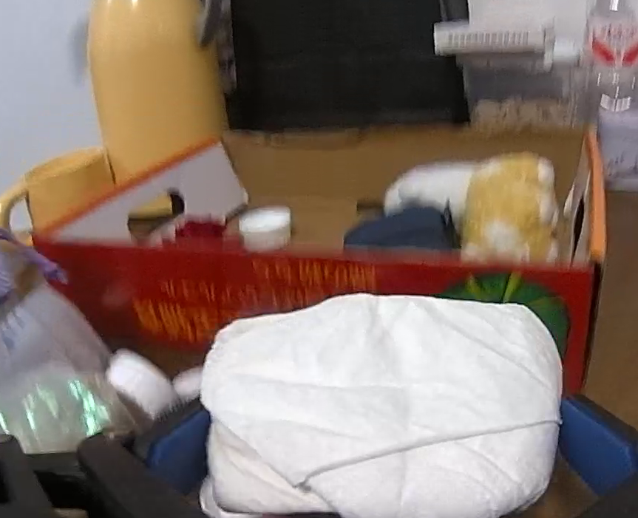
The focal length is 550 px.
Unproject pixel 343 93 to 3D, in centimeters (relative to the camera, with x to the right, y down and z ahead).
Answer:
(2.3, -17.3, 55.6)

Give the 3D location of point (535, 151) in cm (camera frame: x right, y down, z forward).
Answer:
(15.8, -8.0, 37.7)

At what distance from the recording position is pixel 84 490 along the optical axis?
82 millimetres

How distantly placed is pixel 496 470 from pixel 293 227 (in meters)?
0.353

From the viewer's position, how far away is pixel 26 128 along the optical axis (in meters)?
1.010

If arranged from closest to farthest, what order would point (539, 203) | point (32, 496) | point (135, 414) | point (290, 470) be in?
point (32, 496) < point (290, 470) < point (135, 414) < point (539, 203)

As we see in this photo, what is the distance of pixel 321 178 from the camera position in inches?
18.45

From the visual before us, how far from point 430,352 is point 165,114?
45.4cm

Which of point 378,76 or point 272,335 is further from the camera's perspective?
point 378,76

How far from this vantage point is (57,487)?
0.081m

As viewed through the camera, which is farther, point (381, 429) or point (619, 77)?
point (619, 77)

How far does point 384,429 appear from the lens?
10.6 cm

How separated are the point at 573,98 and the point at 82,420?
0.458 m

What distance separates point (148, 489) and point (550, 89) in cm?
47.5

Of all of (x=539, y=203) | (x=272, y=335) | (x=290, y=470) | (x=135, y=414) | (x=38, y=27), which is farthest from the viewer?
(x=38, y=27)

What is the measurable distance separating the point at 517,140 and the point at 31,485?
1.255ft

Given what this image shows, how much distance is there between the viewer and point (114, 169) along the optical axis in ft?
1.751

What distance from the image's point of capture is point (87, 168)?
497 millimetres

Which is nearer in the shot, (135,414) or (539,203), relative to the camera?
(135,414)

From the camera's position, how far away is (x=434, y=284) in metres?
0.210

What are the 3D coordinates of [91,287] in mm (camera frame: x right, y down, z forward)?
(-137, 16, 309)

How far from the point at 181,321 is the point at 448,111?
346 millimetres

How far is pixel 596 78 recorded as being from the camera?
1.574 ft
